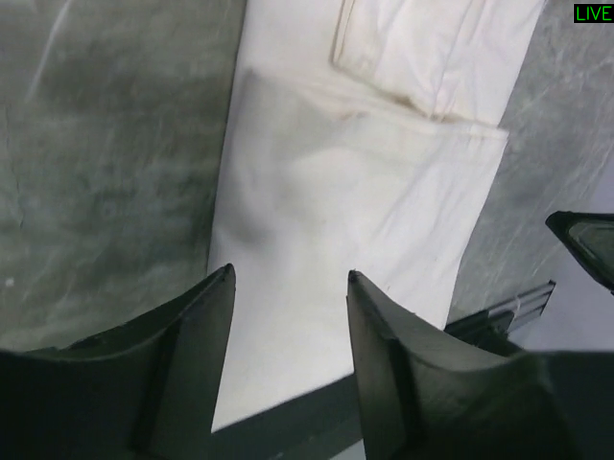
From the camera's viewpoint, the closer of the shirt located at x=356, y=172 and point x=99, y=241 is point x=99, y=241.
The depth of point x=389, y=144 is 217 millimetres.
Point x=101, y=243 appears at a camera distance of 157 millimetres.
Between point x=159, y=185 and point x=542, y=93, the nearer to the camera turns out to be point x=159, y=185.
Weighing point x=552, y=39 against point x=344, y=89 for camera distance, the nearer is point x=344, y=89.
